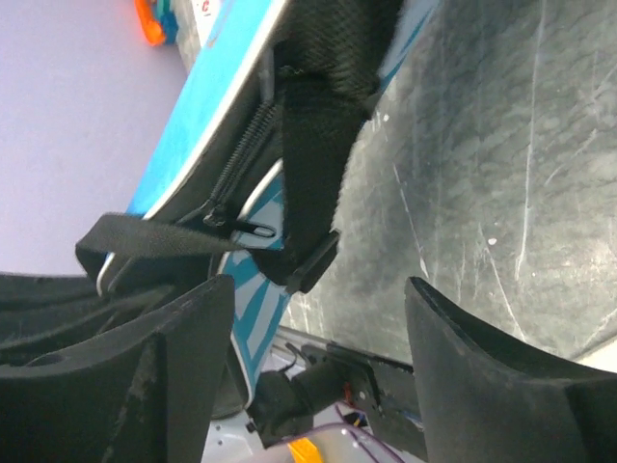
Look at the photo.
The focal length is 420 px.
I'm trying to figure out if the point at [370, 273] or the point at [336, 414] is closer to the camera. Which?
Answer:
The point at [370, 273].
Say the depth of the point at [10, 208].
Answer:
About 72.0 cm.
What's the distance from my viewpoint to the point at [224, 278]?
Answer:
About 13.8 cm.
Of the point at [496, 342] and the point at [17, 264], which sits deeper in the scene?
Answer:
The point at [17, 264].
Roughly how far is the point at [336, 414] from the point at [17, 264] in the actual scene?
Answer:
About 57.7 cm.
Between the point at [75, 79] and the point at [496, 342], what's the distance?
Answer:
About 88.4 cm.
